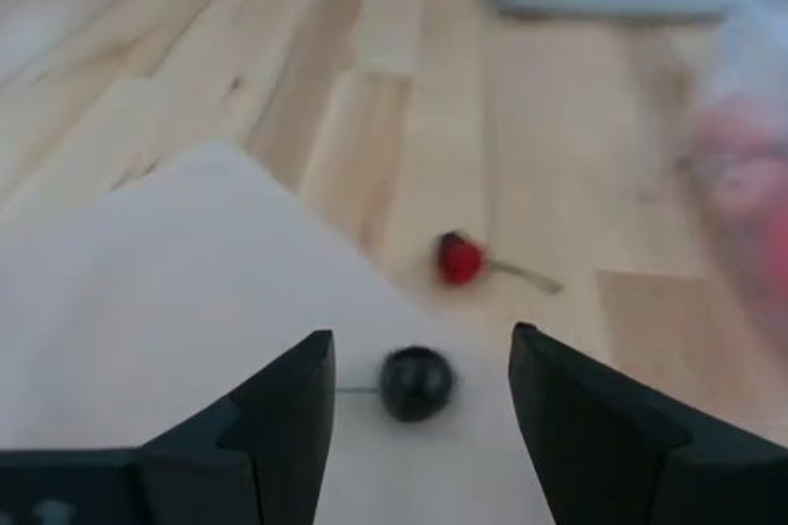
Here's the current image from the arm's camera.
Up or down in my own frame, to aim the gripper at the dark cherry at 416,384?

down

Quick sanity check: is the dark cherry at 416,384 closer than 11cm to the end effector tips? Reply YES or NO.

YES

